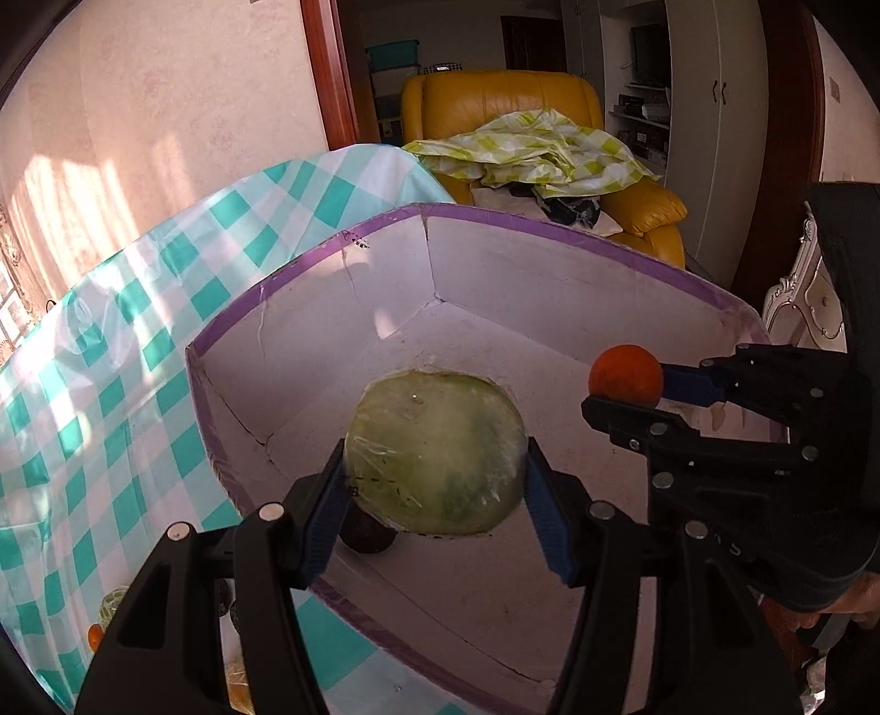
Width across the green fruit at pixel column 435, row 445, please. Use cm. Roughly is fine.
6cm.
